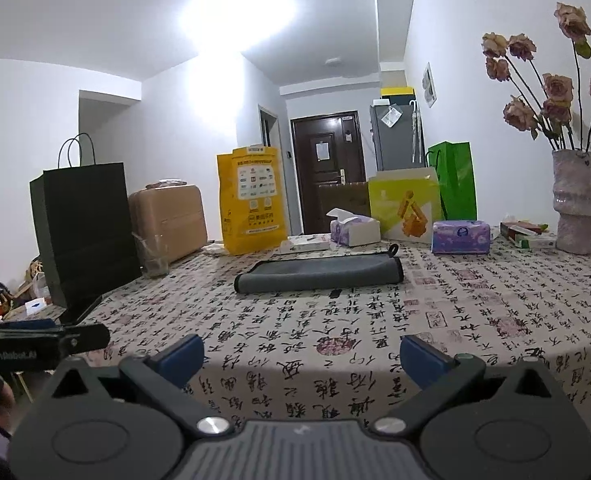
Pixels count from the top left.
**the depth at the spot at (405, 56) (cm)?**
301.3

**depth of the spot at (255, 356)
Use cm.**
30.5

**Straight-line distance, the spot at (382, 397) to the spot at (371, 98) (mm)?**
5093

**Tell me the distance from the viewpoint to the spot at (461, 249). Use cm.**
57.6

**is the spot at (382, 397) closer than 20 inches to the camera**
Yes

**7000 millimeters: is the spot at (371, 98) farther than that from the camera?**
No

